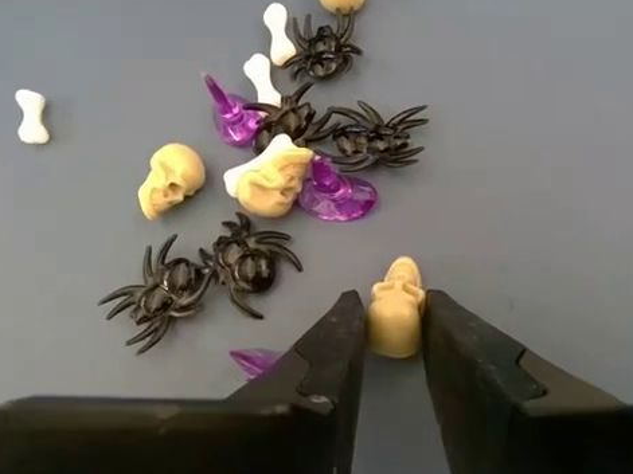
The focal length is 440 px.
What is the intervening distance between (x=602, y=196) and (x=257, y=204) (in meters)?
0.090

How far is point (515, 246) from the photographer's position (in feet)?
0.351

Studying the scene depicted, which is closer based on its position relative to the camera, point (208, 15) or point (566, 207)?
point (566, 207)

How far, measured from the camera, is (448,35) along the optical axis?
0.448 ft

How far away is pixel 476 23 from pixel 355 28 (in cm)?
4.0

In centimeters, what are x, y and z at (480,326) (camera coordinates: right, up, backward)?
(3.2, -1.7, -8.2)

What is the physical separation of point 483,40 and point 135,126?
0.121 m

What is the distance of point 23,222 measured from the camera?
15.6 cm

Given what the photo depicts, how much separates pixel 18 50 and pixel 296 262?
0.169 meters

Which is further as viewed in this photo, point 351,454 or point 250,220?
point 250,220

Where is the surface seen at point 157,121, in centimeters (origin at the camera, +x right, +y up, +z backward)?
(-5.6, 4.1, -15.6)

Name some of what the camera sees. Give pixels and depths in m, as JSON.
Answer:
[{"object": "pale tan skull", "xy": [397, 306], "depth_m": 0.096}]

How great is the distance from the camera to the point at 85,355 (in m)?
0.129

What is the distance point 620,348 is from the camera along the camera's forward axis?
0.304 feet

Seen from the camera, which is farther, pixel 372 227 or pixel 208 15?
pixel 208 15

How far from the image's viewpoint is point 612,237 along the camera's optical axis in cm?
10.2

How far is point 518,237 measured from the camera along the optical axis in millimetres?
108

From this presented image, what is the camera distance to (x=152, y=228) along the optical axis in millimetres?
140
